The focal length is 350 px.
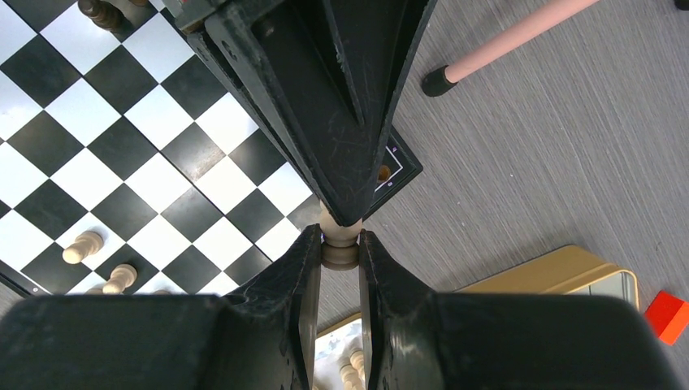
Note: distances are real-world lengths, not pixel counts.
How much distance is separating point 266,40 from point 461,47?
250mm

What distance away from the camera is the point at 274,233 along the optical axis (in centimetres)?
27.5

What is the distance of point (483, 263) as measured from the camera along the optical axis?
345 millimetres

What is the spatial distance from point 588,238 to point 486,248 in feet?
0.400

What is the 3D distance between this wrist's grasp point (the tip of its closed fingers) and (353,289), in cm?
18.4

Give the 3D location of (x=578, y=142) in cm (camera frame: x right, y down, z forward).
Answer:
(22.4, -5.2, 33.6)

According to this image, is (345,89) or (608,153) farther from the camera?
(608,153)

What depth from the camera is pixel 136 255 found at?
256 millimetres

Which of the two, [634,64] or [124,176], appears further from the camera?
[634,64]

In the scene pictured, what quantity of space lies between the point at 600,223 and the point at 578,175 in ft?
0.215

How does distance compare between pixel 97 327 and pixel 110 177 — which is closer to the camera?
pixel 97 327

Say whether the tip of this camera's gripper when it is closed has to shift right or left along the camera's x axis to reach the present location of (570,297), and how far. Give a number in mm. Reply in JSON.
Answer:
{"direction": "right", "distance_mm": 25}

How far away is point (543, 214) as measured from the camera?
1.139ft

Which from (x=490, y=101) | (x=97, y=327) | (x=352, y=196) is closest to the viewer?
(x=97, y=327)

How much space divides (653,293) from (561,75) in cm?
29.2

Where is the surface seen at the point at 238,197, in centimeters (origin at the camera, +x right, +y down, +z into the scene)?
(-8.1, 0.1, 26.2)

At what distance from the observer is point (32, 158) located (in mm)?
227

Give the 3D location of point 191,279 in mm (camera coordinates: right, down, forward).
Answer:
(-119, 64, 269)

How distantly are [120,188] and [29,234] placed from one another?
0.067 meters

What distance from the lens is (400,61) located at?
114 mm

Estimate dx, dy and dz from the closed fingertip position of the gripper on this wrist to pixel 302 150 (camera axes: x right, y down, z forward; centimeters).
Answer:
(-1.0, -3.1, -4.3)

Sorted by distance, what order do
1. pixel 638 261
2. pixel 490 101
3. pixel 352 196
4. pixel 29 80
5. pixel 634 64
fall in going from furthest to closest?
pixel 638 261 → pixel 634 64 → pixel 490 101 → pixel 29 80 → pixel 352 196

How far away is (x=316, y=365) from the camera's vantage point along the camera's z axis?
32.7 cm

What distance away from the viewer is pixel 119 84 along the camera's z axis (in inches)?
8.99

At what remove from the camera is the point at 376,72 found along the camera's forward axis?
11.2cm

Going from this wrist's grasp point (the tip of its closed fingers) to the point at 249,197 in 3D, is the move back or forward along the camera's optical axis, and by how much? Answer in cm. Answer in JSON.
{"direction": "forward", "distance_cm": 11.4}

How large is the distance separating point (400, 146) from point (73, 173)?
234 millimetres
